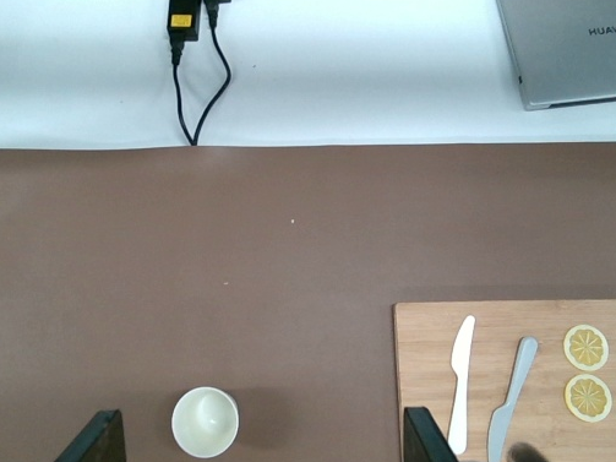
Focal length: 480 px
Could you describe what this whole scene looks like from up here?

The view looks down on a brown surface with a small round white bowl or cup and a wooden board holding two knives and two lemon slices. Along the top is a white surface with black cables and part of a silver laptop. Dark gripper fingers show at the bottom edge.

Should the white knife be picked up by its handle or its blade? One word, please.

Handle

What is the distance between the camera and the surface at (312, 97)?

73.8 centimetres, roughly.

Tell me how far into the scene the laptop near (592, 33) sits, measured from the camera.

Depth: 76.1 centimetres.

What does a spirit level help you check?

A spirit level helps you check whether a surface is perfectly horizontal or vertical.

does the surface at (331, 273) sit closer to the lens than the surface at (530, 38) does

Yes

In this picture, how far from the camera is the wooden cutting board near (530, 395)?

60.3 centimetres.

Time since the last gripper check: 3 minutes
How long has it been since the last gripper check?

It has been 3 minutes since the last gripper check.

